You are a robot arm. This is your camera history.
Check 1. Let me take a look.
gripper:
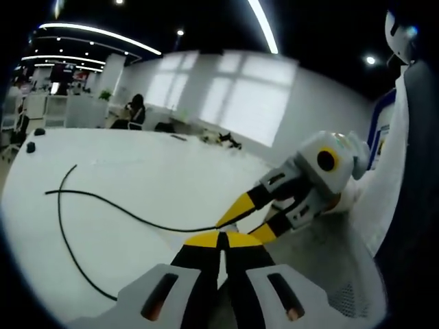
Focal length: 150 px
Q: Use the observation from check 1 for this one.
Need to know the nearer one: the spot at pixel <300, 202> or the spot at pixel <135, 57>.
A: It looks like the spot at pixel <300, 202> is nearer.
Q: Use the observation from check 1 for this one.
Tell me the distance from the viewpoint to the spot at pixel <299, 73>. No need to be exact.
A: It's roughly 2.0 m from the lens.
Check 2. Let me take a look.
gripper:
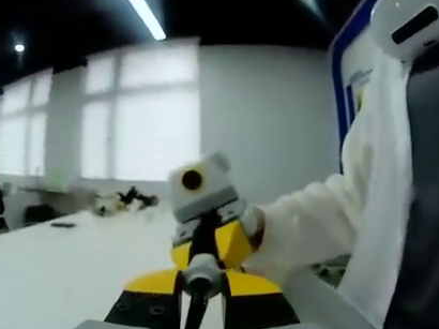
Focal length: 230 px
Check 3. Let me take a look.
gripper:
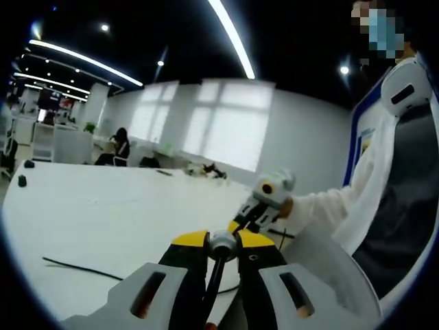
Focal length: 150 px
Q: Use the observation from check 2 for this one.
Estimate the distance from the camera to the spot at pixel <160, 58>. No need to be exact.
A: Around 2.6 m.
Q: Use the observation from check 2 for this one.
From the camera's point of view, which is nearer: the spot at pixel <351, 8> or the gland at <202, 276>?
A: The gland at <202, 276>, by the look of it.
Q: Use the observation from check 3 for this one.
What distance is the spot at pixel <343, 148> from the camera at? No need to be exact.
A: 1.9 m from the camera.
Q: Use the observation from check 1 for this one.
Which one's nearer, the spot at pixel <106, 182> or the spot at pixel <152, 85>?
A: Pretty sure it's the spot at pixel <106, 182>.
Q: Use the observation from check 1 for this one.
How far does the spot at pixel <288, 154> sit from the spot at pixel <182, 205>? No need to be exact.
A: Around 2.2 m, point to point.
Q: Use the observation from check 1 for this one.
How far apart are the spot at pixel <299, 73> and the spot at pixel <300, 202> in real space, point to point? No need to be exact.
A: Roughly 2.8 m.
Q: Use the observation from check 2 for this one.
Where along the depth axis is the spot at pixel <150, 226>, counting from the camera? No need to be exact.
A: I'd say 1.3 m.
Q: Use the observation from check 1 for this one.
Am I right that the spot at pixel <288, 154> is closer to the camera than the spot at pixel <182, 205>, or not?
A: no
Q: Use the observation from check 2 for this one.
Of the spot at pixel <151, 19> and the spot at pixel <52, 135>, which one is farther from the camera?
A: The spot at pixel <52, 135>, by depth.
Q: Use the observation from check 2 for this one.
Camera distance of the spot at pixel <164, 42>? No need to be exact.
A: 2.6 m from the camera.
